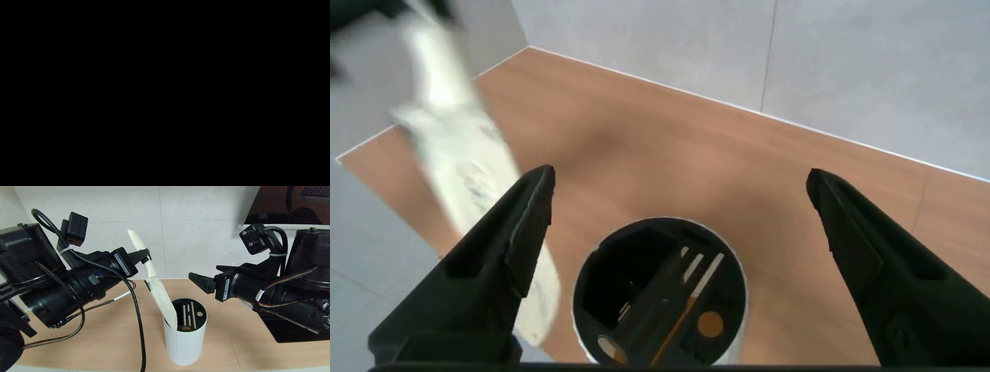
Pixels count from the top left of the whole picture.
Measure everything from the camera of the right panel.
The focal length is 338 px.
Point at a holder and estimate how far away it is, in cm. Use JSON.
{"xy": [660, 300], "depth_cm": 27.1}
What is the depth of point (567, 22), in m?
0.927
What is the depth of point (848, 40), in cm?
53.3
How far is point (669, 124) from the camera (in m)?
0.755
